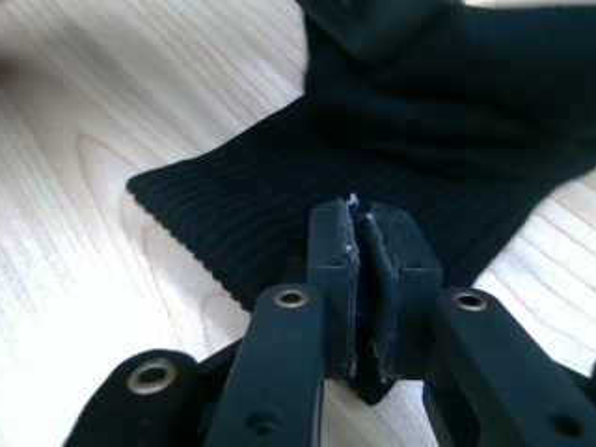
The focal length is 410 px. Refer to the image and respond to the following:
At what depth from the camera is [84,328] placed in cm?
10.9

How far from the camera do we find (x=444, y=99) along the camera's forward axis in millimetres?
103

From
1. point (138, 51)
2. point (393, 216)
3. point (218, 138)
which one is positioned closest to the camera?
point (393, 216)

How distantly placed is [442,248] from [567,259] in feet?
0.151

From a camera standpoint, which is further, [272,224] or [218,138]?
[218,138]

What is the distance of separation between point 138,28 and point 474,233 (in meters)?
0.153

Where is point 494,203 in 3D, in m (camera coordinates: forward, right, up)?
(0.108, 0.054, 0.005)

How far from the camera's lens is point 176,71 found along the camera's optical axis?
15.7 cm

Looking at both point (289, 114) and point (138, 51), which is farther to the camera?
point (138, 51)

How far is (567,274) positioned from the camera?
0.112 m

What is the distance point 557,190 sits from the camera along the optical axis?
0.117 metres

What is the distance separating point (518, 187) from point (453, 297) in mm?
60

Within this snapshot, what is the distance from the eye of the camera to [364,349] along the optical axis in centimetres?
8.8

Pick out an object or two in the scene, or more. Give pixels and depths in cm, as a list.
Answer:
- ribbed knit cloth [377,159]: 11.8 cm

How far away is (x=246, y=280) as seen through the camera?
0.097 meters

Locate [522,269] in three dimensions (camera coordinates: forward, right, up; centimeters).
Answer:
(11.2, 6.5, -1.3)

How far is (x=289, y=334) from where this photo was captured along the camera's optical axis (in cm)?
6.1

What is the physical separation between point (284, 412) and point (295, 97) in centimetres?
12.1
